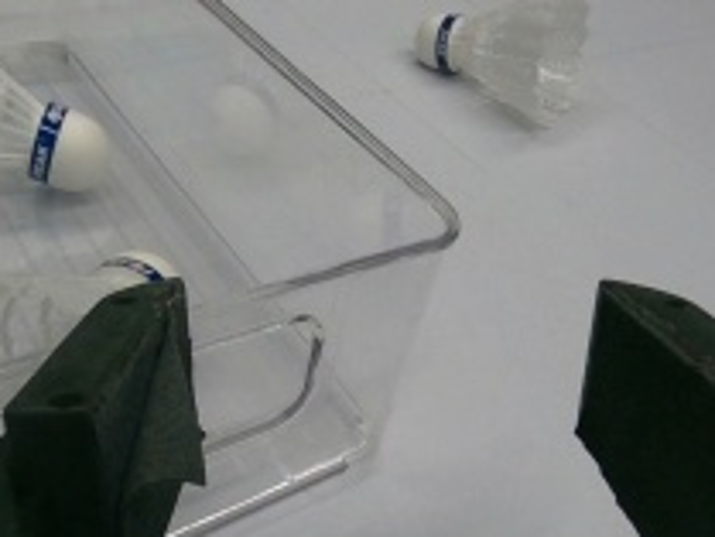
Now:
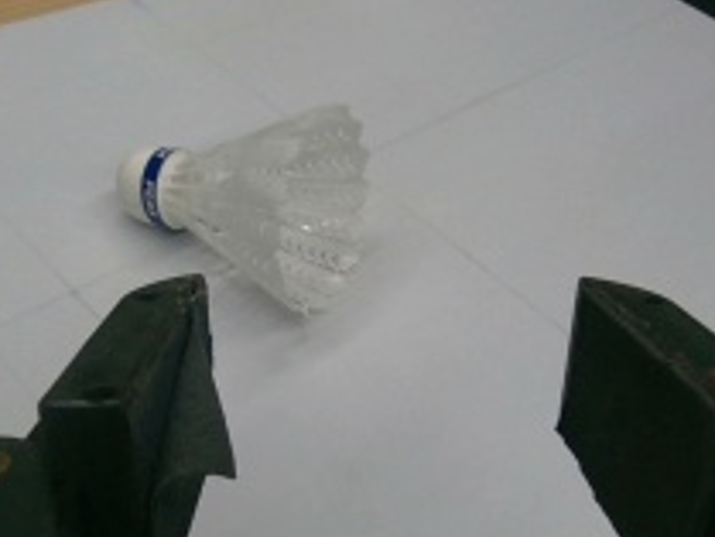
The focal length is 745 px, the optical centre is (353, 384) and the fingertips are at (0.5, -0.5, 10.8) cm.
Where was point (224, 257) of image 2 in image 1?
[488, 87]
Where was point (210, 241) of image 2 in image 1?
[481, 70]
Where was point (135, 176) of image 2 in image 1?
[432, 30]
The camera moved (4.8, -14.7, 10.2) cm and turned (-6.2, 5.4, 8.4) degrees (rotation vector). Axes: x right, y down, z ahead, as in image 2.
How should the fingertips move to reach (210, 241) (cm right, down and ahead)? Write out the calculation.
Same point in image 1: (481, 70)
Lens distortion: small
Corrected for the turn = (481, 70) rotated by (6.2, -5.4, -8.4) degrees = (360, -37)
Parallax in y = -37 - 241 = -278 px
Pixels from centre = -37 - 384 = -421 px
Depth = (focal length × move down - pixels from centre × move ahead) / parallax = (745 × (-14.7) - (-421) × 10.2) / (-278) = (-10951.5 - (-4294.2)) / (-278) = -6657.3 / (-278) = 23.9 cm
Right of the camera = (x - centre x) × depth / focal length = (210 - 353) × 23.9 / 745 = -4.6 cm
Down from the camera = (y - centre y) × depth / focal length = (241 - 384) × 23.9 / 745 = -4.6 cm
From the fingertips = (right, down, depth) - fingertips = (-4.6, -4.6, 23.9) - (0.5, -0.5, 10.8) = (-5.1, -4.1, 13.1) cm
Between the fingers? no
